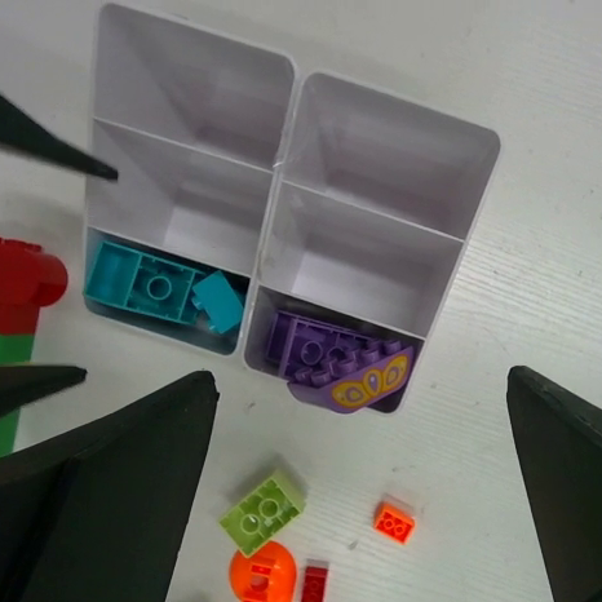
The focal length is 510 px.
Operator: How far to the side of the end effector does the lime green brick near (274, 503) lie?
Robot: Left 64 mm.
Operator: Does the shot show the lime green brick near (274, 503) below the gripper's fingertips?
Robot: Yes.
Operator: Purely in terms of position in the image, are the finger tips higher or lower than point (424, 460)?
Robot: Higher.
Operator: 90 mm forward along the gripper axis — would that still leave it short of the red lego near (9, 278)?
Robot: Yes.
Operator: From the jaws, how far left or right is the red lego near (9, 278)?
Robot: Left 231 mm.
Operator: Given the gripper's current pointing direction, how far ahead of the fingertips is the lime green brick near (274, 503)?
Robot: 40 mm.
